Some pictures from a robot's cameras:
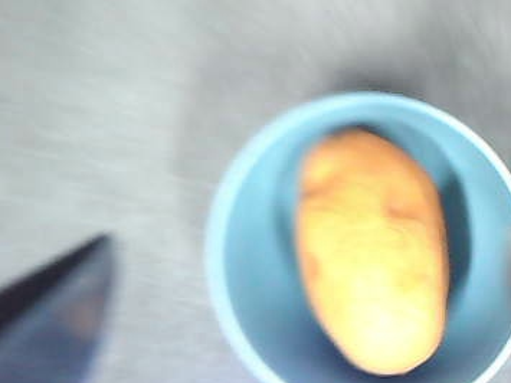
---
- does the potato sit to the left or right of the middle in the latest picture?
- Right.
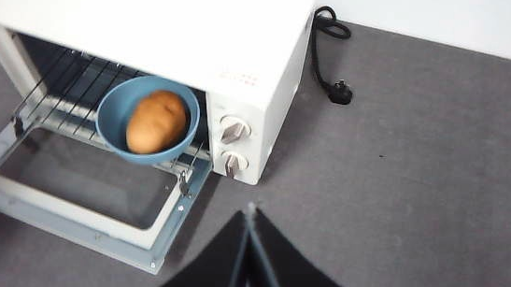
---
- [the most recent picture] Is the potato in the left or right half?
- Left.
